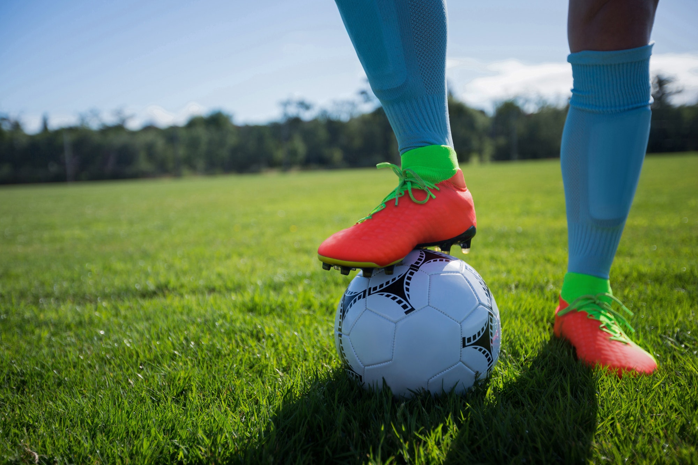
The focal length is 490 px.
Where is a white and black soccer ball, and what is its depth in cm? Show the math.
Location: (419, 327)
Edge pixels: (334, 334), (499, 320)
Size in the image = sqrt((499 - 334)^2 + (334 - 320)^2) = 166 px
Physical size: about 21.7 cm
Distance from the camera = focal length * physical size / size in the image = 490 * 21.7 / 166 = 64.1 cm
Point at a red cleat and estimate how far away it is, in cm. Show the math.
Location: (404, 225)
Edge pixels: (320, 260), (471, 195)
Size in the image = sqrt((471 - 320)^2 + (260 - 195)^2) = 164 px
Physical size: about 22.5 cm
Distance from the camera = focal length * physical size / size in the image = 490 * 22.5 / 164 = 67.2 cm
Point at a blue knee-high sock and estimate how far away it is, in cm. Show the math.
Location: (604, 151)
Edge pixels: (589, 274), (617, 50)
Size in the image = sqrt((617 - 589)^2 + (274 - 50)^2) = 226 px
Physical size: about 33.2 cm
Distance from the camera = focal length * physical size / size in the image = 490 * 33.2 / 226 = 72.0 cm
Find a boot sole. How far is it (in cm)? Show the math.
Location: (390, 268)
Edge pixels: (323, 268), (474, 236)
Size in the image = sqrt((474 - 323)^2 + (268 - 236)^2) = 154 px
Physical size: about 20.2 cm
Distance from the camera = focal length * physical size / size in the image = 490 * 20.2 / 154 = 64.3 cm
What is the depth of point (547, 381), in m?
0.650
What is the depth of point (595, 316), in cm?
73.2
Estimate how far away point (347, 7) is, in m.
0.646
